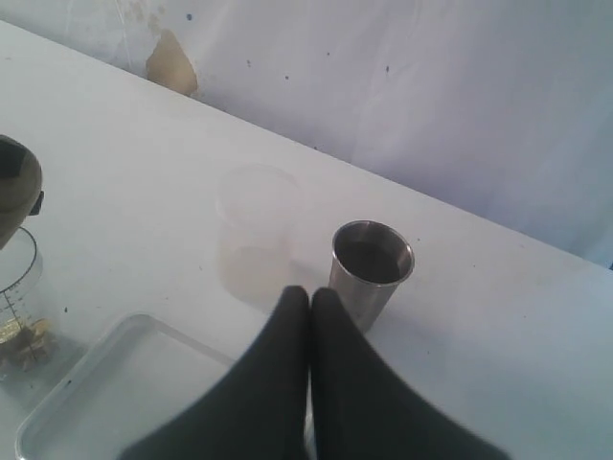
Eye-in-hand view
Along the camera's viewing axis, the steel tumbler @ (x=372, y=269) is fifty-four centimetres out.
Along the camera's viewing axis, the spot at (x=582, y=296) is sixty-seven centimetres out.
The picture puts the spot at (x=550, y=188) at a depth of seventy-four centimetres.
